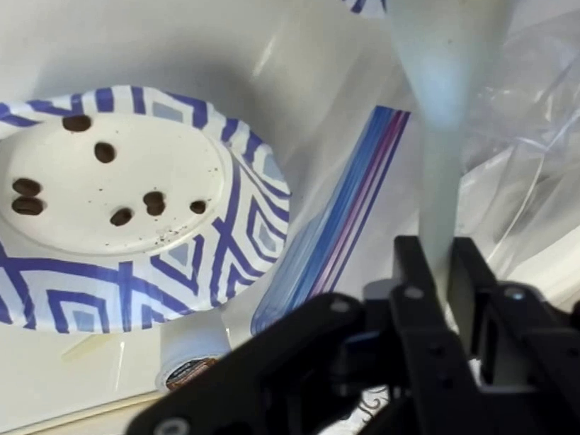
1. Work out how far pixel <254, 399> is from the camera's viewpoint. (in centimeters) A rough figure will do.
9 centimeters
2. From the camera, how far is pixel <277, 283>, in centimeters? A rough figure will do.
28 centimeters
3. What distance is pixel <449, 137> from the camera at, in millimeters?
148 millimeters
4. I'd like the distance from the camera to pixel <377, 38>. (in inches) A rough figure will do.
9 inches
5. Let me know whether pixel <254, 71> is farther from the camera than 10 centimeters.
yes
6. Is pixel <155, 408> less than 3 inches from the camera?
no
